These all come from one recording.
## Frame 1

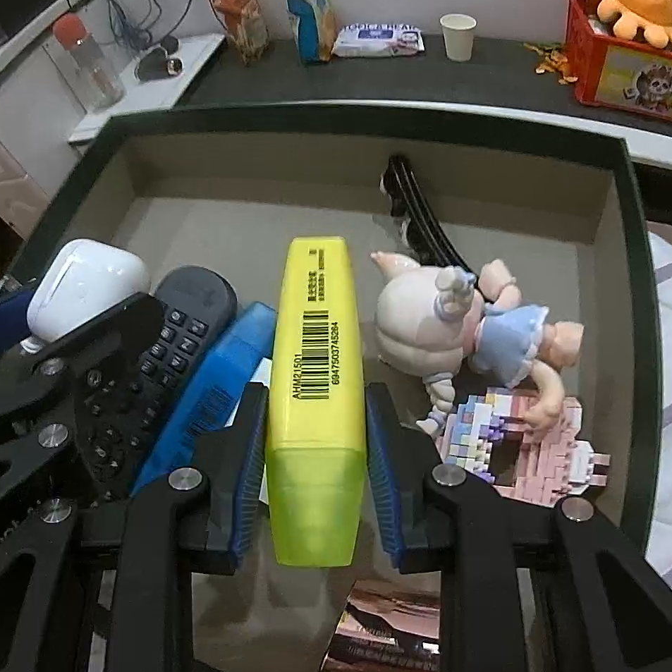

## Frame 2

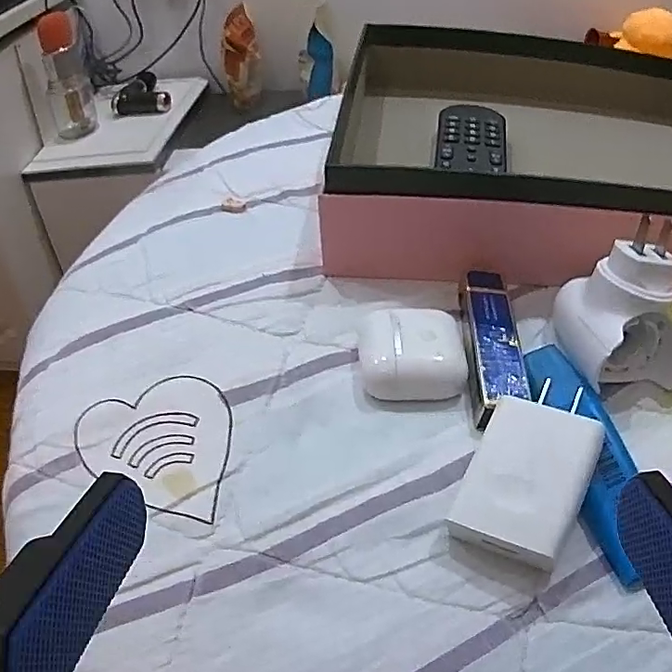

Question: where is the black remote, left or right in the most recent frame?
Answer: right

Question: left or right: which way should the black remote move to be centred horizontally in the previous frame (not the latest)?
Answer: right

